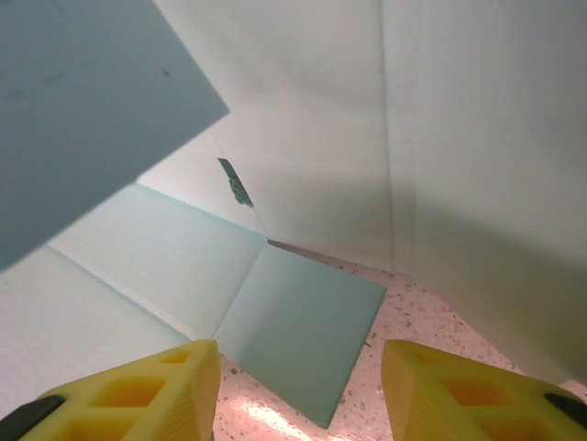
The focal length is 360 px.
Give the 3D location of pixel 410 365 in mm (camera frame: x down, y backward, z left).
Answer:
(29, -75, -24)

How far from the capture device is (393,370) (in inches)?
3.30

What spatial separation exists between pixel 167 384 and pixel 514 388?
6.5 centimetres

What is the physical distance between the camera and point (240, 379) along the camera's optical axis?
0.196 metres

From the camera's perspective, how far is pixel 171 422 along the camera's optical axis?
63mm

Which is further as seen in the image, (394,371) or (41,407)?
(394,371)

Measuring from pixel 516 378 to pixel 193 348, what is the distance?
69mm

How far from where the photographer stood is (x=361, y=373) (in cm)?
16.8

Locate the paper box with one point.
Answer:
(293, 326)

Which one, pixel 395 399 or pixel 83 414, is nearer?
pixel 83 414

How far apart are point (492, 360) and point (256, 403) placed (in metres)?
0.118

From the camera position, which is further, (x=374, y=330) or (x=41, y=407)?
(x=374, y=330)

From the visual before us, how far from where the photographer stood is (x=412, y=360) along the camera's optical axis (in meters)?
0.077

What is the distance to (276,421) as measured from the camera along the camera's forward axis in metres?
0.185

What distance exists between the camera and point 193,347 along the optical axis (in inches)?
3.35

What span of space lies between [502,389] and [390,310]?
100mm

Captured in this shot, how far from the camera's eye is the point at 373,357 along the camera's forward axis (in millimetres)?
167

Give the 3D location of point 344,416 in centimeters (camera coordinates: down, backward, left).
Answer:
(9.2, -17.0, -2.4)
